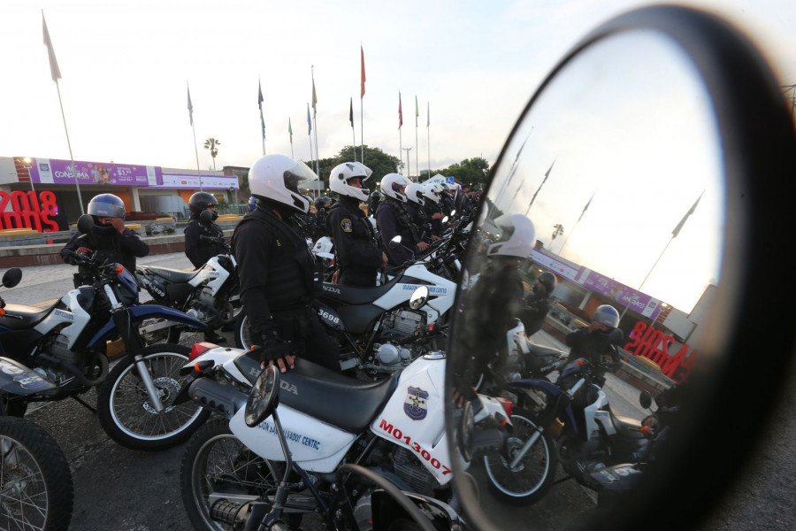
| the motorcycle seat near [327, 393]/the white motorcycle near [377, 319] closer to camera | the motorcycle seat |
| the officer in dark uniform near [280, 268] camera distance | 2.7 m |
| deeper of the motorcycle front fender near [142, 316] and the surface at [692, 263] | the motorcycle front fender near [142, 316] |
